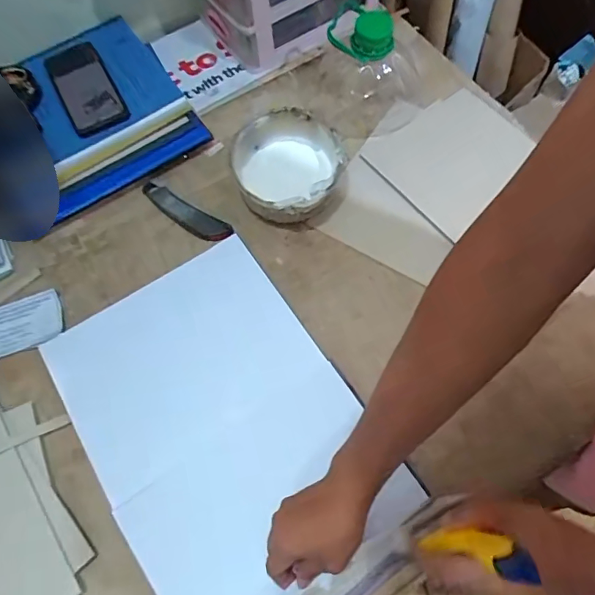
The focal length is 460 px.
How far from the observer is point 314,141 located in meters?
0.621

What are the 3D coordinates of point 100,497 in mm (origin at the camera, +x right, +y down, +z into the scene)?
(-212, 214, 493)

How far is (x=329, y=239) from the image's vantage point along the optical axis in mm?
620

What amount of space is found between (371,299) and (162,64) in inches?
19.85

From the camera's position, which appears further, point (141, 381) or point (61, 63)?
point (61, 63)

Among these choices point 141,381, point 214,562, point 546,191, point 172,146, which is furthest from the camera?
point 172,146

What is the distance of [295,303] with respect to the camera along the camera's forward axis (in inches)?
22.87

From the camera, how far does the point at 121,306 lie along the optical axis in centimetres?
56.2

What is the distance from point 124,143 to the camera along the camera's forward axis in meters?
0.642

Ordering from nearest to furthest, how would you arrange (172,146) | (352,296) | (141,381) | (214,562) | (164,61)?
(214,562) → (141,381) → (352,296) → (172,146) → (164,61)

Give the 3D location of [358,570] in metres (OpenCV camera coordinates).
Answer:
(0.062, 0.276, 0.464)

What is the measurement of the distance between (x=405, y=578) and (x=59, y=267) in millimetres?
551

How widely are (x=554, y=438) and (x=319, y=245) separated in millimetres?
355

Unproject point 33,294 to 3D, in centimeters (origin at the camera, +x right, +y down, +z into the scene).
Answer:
(-34.0, -0.4, 59.0)

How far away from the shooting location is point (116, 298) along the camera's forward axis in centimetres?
58.9

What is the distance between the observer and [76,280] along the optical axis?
0.600 m

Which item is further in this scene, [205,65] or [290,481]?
[205,65]

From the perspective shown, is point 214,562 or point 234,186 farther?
point 234,186

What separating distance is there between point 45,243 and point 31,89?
0.230 metres

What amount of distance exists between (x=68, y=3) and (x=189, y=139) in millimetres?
307

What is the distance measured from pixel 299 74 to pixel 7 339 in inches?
22.38

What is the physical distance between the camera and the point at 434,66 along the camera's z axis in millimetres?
724

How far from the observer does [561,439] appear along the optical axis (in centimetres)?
50.3
